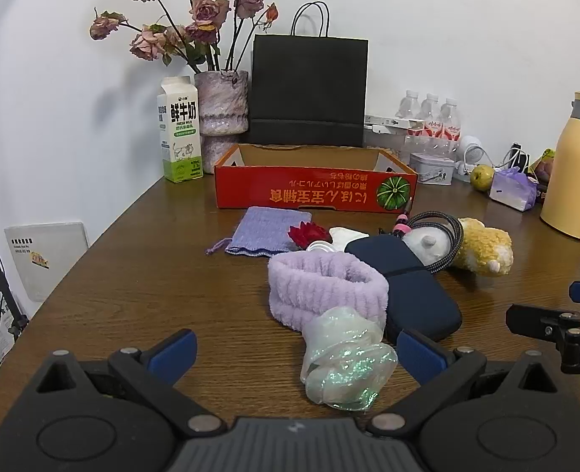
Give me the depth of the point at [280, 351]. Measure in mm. 236 millimeters
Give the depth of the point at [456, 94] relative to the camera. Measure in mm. 745 millimeters
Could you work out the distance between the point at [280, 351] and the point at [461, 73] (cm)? 89.0 centimeters
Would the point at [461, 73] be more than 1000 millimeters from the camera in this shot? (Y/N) N
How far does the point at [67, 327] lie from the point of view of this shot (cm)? 23.9 centimeters
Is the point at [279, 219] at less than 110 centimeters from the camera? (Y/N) Y
